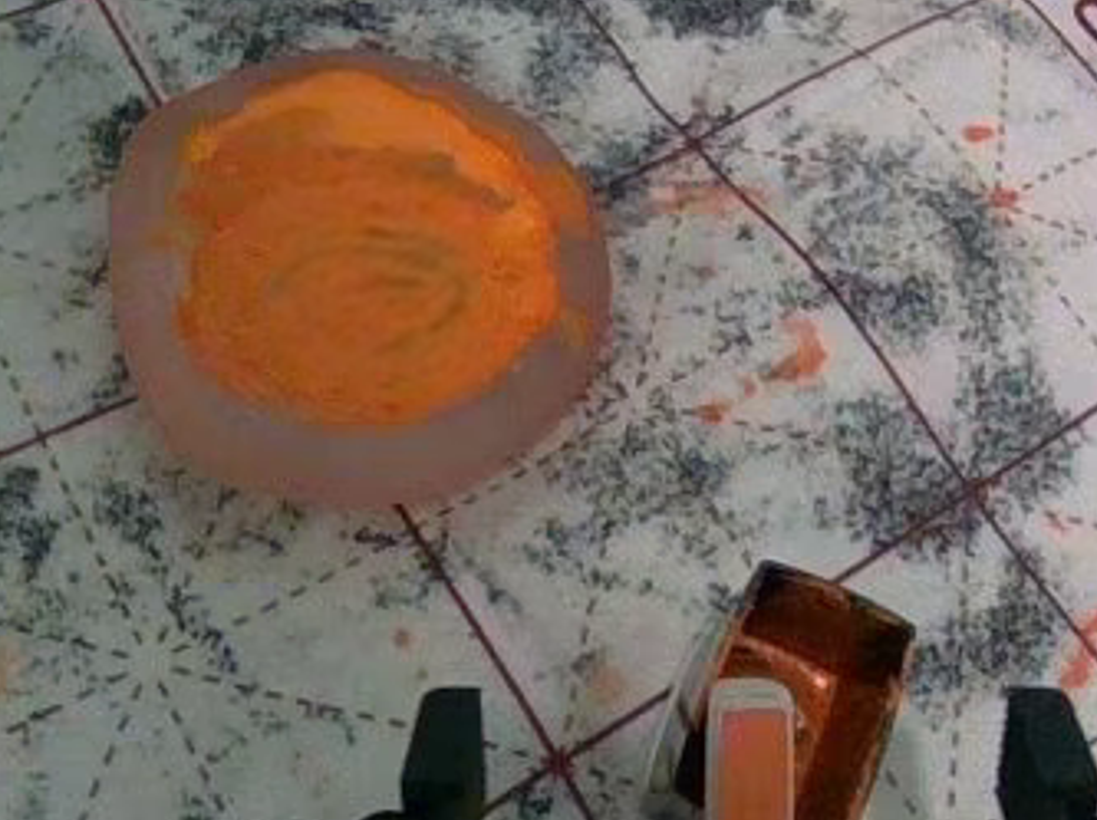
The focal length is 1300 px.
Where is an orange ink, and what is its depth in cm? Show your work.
Pixel: (373, 271)
Opposite edges: (181, 205), (557, 302)
Apparent span = √((557 − 181)² + (302 − 205)²) = 388 px
Actual span ≈ 7.5 cm
Depth = focal length × actual span ÷ apparent span = 1300 × 7.5 ÷ 388 = 25.1 cm
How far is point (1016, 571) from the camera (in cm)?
25.4
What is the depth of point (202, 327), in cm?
23.4
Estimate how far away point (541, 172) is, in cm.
26.6
